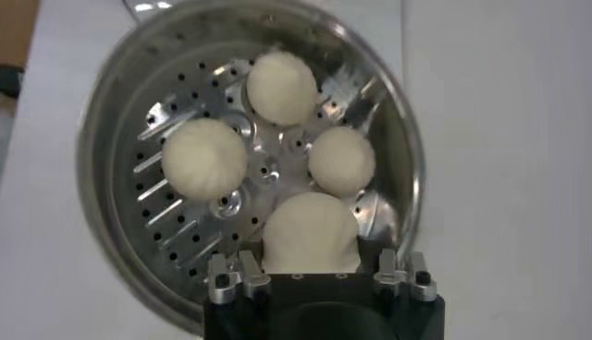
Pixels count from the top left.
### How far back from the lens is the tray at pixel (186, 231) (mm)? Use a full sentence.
In camera coordinates, the tray at pixel (186, 231) has a depth of 282 millimetres.

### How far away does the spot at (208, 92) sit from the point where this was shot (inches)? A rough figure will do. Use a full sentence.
The estimated depth of the spot at (208, 92) from the camera is 12 inches.

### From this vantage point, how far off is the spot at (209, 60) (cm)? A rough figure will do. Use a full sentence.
The camera sees the spot at (209, 60) at a depth of 32 centimetres.

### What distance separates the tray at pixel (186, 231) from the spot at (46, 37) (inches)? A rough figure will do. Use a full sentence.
As the crow flies, the tray at pixel (186, 231) to the spot at (46, 37) is 14 inches.

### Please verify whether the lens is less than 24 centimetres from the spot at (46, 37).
No.

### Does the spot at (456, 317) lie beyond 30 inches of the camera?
No.

